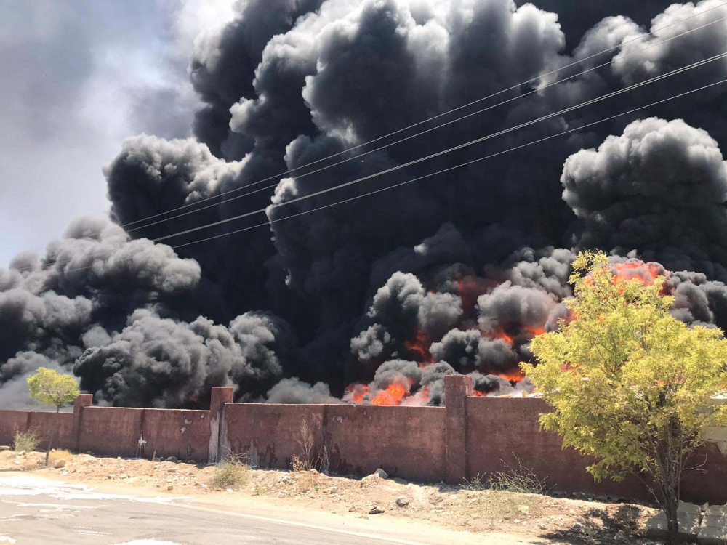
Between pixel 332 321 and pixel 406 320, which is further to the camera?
pixel 332 321

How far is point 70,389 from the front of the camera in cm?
2639

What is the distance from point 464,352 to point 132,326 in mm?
28703

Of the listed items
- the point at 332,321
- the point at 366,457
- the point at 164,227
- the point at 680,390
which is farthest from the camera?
the point at 164,227

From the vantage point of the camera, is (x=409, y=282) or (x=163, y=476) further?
(x=409, y=282)

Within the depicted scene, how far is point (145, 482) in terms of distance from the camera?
19.6 m

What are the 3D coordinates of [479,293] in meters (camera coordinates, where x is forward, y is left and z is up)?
(45.16, -8.89, -1.59)

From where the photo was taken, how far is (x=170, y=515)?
42.2ft

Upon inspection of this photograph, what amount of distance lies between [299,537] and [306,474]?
7820 mm

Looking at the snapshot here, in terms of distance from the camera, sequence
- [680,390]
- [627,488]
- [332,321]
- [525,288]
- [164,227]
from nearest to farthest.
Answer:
1. [680,390]
2. [627,488]
3. [525,288]
4. [332,321]
5. [164,227]

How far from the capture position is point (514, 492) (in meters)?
14.6

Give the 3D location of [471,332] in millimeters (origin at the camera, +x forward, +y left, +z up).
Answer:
(40906, -7497, -4165)

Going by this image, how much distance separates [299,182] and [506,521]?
1740 inches

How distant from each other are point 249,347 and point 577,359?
43.3 metres

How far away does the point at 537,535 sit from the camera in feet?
41.2

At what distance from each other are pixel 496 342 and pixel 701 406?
91.1 ft

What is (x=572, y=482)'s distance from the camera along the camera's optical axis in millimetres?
14461

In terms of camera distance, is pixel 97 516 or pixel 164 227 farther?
pixel 164 227

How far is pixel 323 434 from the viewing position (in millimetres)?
19047

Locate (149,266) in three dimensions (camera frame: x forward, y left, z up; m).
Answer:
(57.47, 20.89, 0.60)

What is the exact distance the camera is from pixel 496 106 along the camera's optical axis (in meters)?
51.9

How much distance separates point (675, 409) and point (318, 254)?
150 feet

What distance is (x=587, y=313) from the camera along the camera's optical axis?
41.5 feet
